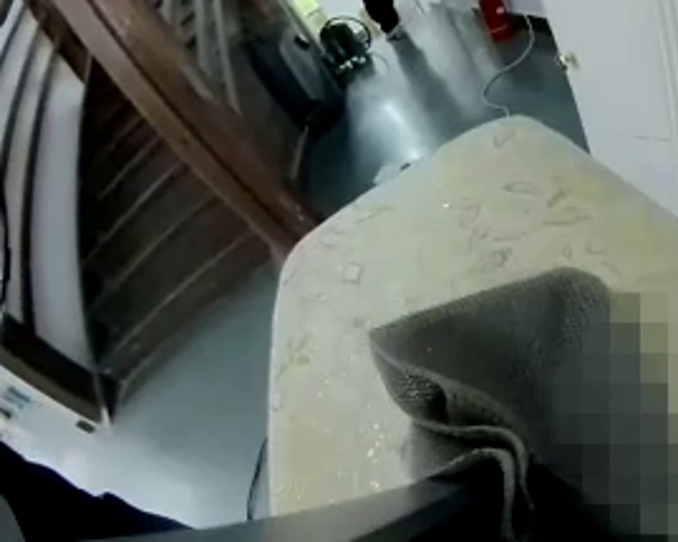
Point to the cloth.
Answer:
(472, 341)

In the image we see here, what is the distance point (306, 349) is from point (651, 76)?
0.45 m

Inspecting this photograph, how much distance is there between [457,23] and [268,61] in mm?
1449

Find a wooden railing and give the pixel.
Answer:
(144,51)

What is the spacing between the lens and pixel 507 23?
5.608 ft

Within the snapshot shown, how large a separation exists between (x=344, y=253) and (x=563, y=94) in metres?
1.20

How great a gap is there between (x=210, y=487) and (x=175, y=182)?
120.9cm

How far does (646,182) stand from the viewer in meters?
0.41

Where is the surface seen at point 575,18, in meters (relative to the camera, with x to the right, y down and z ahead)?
(0.247, -0.309, 0.338)

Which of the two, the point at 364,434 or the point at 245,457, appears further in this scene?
the point at 245,457

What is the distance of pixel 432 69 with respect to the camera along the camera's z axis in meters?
2.00

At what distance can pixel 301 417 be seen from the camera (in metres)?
0.20

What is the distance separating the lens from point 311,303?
25.7cm

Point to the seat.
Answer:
[497, 190]

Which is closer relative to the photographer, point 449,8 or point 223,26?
point 223,26

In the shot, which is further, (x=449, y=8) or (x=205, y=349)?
(x=449, y=8)

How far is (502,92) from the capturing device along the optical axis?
4.309 feet

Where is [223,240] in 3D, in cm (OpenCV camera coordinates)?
(-42.4, -10.7, 149.7)

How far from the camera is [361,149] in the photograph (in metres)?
1.72

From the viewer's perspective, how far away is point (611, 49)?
319 millimetres
